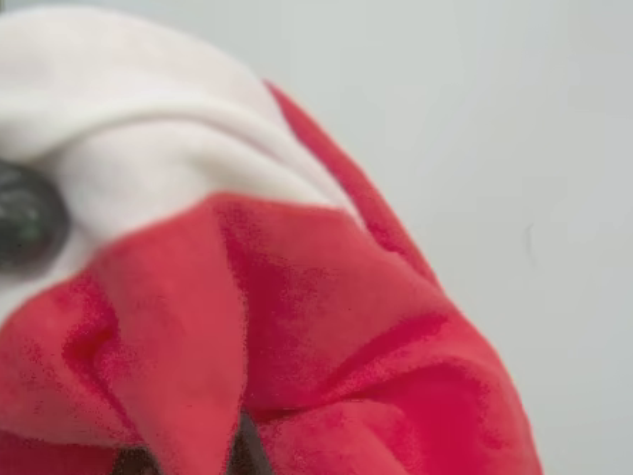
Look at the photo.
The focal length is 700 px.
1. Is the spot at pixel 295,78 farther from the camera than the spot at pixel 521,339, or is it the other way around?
spot at pixel 295,78
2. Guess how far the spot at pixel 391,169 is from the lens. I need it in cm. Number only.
67.5
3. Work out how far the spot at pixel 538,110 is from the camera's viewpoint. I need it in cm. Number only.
58.2
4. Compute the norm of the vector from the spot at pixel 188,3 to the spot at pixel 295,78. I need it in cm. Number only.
17.3
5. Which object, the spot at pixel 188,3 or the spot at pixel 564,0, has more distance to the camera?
spot at pixel 188,3
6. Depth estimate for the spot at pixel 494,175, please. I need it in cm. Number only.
61.3
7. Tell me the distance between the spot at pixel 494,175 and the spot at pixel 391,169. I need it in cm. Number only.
9.9
